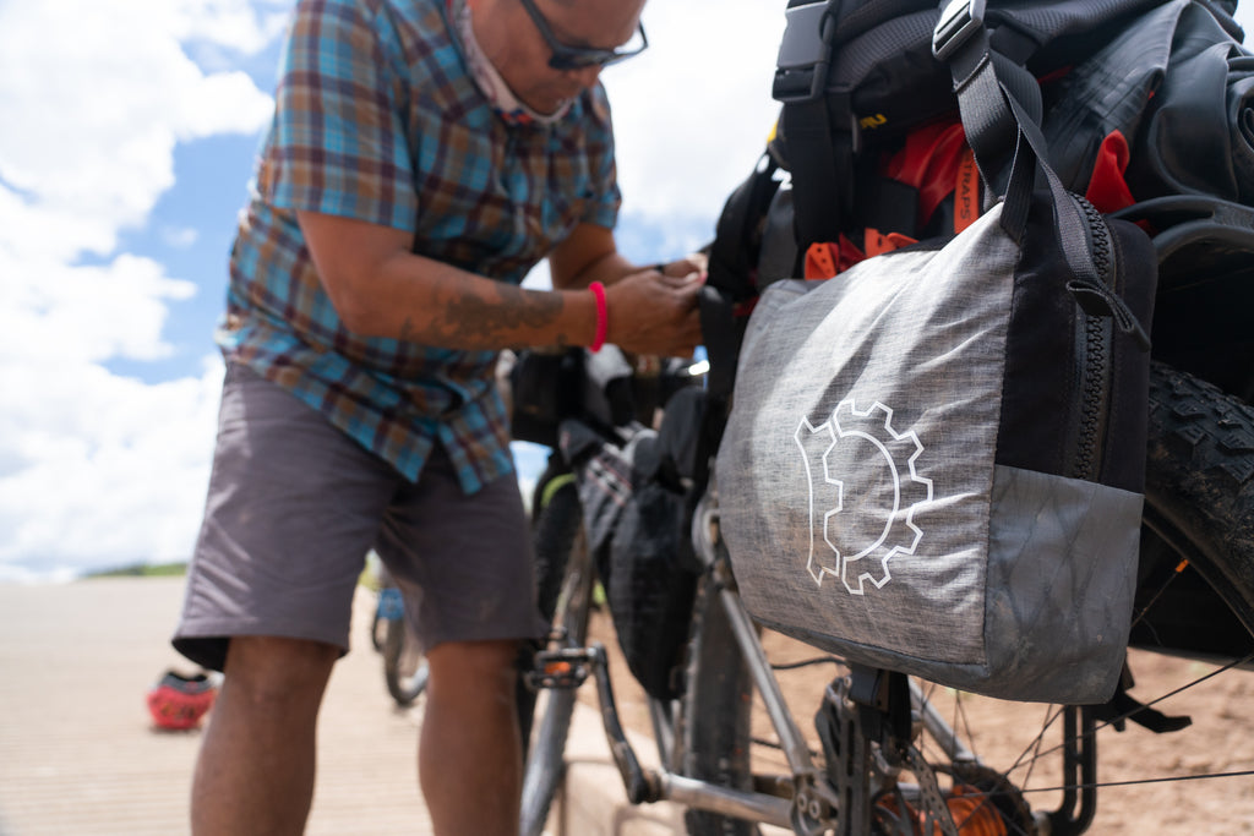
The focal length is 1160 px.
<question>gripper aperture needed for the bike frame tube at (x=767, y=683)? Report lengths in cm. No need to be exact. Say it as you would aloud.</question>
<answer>two centimetres</answer>
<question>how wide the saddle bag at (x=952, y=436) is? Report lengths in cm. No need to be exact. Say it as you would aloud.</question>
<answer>twenty-eight centimetres</answer>
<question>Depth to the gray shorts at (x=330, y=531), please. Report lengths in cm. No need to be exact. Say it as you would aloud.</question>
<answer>one hundred twenty-five centimetres</answer>
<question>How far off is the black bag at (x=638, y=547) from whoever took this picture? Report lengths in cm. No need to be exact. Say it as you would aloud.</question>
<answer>one hundred fifty-five centimetres</answer>
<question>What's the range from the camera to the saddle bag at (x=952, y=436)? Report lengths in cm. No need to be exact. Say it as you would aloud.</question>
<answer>seventy-nine centimetres</answer>
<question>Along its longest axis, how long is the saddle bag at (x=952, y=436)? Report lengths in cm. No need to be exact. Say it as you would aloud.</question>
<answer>forty-three centimetres</answer>
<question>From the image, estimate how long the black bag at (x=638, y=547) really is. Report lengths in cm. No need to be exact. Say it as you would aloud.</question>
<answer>thirty-eight centimetres</answer>
